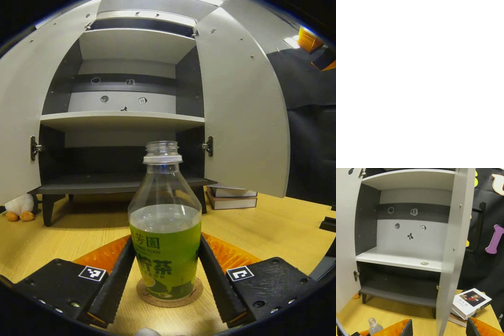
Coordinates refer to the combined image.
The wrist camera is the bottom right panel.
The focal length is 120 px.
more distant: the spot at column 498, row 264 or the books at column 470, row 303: spot at column 498, row 264
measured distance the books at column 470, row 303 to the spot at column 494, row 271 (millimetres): 542
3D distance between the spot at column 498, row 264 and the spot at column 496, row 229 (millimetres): 350
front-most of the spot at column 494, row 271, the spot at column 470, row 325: spot at column 470, row 325
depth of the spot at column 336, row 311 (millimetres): 390
